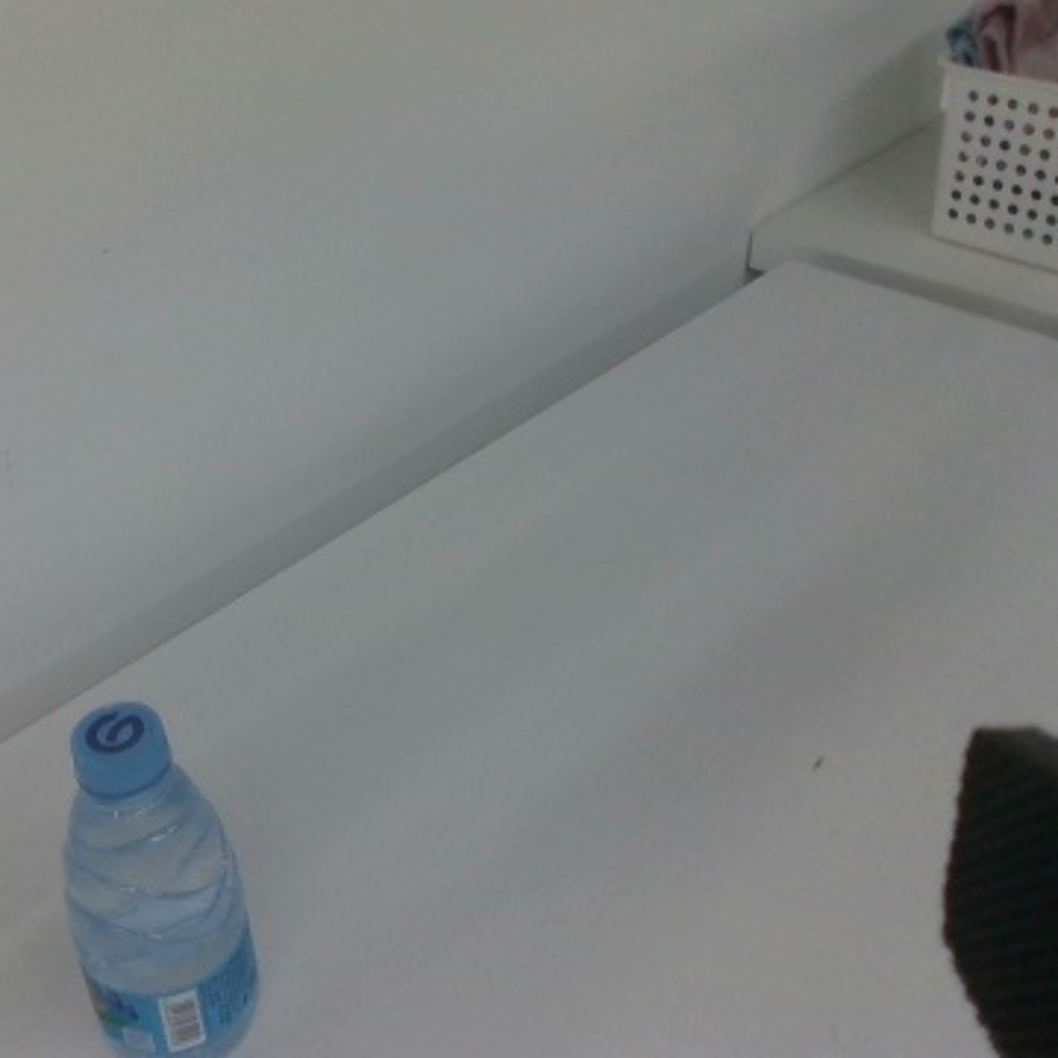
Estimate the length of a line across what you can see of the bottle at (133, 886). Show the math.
Actual span ~ 6.1 cm
Opposite edges: (67, 900), (237, 866)
Apparent span = sqrt((237 - 67)**2 + (900 - 866)**2) = 173 px
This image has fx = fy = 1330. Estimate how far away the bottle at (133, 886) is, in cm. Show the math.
Distance from the camera = focal length * actual span / apparent span = 1330 * 6.1 / 173 = 46.9 cm
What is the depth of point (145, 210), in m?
0.634
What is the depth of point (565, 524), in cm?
76.7
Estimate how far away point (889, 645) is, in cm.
67.0
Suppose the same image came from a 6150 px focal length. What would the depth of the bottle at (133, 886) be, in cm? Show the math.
Distance from the camera = focal length * actual span / apparent span = 6150 * 6.1 / 173 = 216.8 cm
